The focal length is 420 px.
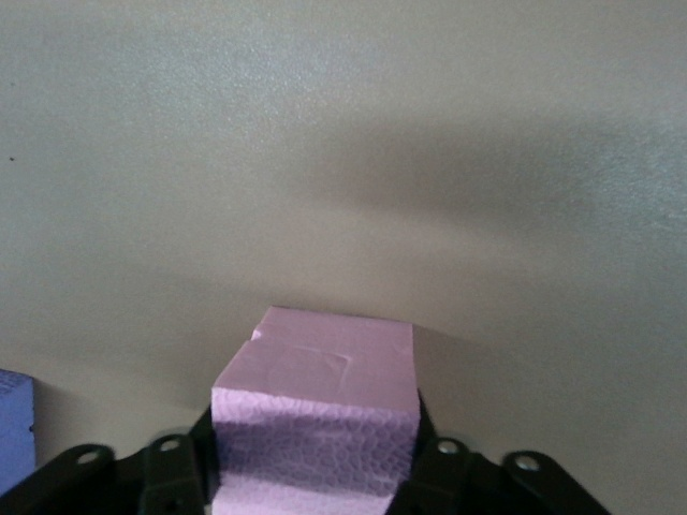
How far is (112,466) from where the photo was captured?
4.19 inches

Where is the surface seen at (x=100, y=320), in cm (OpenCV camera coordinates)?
(-11.2, 2.6, 18.8)

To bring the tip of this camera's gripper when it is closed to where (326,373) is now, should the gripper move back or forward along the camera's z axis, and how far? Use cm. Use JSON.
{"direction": "back", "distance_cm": 3.4}

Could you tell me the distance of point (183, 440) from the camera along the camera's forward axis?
0.377 ft

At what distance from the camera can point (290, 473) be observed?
0.124 meters

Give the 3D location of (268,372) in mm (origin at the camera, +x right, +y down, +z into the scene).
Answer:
(-24, 34, 128)

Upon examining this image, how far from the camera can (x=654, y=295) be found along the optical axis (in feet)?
0.514

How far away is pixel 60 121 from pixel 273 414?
0.464 ft

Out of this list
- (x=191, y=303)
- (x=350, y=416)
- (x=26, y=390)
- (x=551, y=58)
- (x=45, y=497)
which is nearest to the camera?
(x=45, y=497)

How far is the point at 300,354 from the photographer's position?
0.456 ft

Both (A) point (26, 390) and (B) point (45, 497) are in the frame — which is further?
(A) point (26, 390)

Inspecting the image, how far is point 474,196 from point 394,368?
6.9 centimetres

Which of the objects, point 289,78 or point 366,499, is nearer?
point 366,499

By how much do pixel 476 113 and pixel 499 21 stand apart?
29mm

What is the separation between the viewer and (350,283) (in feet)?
0.554

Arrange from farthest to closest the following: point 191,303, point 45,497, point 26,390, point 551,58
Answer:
point 26,390 > point 191,303 > point 551,58 > point 45,497

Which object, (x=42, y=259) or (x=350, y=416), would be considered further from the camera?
(x=42, y=259)

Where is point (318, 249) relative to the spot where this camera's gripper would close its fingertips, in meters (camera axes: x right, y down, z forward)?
(-0.001, -0.067, 0.002)

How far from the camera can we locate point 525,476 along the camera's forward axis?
0.326 ft

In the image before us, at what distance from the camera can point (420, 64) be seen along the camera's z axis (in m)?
0.142

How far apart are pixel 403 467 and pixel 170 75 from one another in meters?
0.156

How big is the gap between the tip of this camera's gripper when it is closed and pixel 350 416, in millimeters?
52

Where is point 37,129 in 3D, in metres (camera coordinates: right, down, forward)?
(-0.123, -0.053, 0.164)

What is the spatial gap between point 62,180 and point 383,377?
15.1cm

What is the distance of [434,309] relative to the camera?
0.168 metres

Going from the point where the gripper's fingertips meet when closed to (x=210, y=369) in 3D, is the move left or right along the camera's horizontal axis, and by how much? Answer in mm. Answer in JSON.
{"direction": "left", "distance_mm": 52}

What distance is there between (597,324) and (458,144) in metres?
0.090
